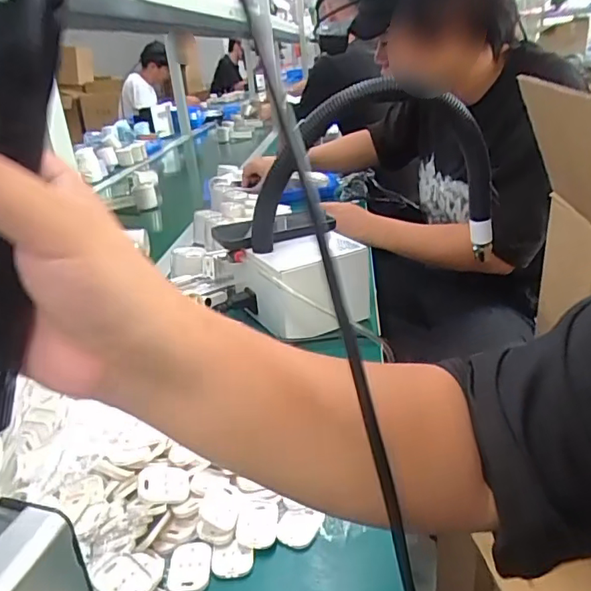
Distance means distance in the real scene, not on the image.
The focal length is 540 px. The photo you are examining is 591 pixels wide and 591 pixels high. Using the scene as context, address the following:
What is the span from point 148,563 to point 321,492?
0.18m

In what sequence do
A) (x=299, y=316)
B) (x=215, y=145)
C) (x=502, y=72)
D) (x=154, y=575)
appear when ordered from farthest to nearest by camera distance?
1. (x=215, y=145)
2. (x=502, y=72)
3. (x=299, y=316)
4. (x=154, y=575)

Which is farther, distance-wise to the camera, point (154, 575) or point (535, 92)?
point (535, 92)

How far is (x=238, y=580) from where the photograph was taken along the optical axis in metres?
0.38

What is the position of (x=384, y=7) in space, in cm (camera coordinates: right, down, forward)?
(13.6, -44.1, 81.8)

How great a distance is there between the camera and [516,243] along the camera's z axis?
82.5cm

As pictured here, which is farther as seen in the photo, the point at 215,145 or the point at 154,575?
the point at 215,145

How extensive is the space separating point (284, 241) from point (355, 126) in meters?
0.60

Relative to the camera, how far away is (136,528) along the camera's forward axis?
15.73 inches

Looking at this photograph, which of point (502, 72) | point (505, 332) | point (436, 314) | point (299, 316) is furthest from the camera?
point (436, 314)

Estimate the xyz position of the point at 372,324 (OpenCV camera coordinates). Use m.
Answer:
(0.101, 0.038, 0.702)

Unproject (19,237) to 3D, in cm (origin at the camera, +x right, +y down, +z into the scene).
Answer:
(-9.7, -2.0, 18.8)

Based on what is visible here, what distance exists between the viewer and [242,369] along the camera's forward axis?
0.25 metres

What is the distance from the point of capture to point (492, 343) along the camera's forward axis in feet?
3.14

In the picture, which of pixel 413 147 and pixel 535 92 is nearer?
pixel 535 92

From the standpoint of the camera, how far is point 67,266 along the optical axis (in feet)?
0.64

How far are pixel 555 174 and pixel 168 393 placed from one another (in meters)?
0.68

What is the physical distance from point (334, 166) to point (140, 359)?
1.11 m

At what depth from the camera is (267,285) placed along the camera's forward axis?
64.9 centimetres

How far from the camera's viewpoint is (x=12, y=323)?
0.672 feet

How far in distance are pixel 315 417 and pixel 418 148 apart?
3.181 feet

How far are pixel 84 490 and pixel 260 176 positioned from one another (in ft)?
3.05

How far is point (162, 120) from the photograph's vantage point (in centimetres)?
231.8
